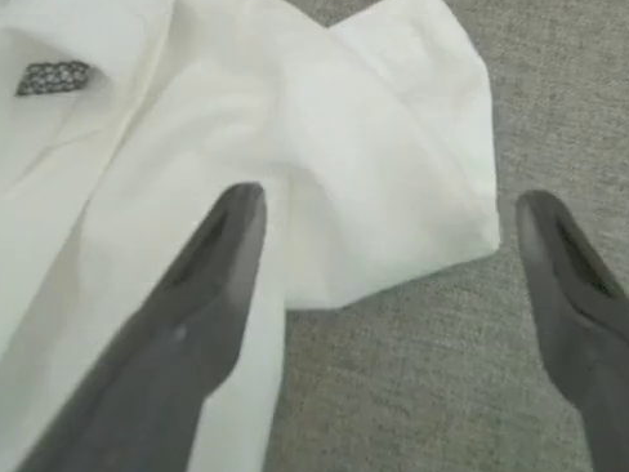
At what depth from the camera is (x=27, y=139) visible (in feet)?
0.45

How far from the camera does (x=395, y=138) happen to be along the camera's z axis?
12.0 cm

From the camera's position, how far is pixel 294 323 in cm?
13.4

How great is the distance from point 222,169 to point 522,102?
68 millimetres

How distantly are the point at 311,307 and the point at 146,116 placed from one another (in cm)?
5.6

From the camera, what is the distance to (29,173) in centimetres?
14.0

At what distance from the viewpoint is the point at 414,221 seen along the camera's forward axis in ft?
0.40

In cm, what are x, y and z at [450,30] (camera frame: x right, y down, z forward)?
(3.1, -4.6, 13.6)

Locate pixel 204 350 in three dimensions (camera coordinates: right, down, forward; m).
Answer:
(-0.014, 0.014, 0.085)

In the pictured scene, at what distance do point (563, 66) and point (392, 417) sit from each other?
0.09 metres

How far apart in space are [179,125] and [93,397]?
0.258 feet

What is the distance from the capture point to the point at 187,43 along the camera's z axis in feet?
0.46

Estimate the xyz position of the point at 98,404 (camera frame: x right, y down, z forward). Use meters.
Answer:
(-0.023, 0.018, 0.072)

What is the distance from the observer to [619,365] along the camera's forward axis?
75 millimetres

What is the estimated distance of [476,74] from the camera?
0.13 metres

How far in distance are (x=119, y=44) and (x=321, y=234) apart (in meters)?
0.06

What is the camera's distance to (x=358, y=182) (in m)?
0.12

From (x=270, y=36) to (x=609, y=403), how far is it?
9.7cm
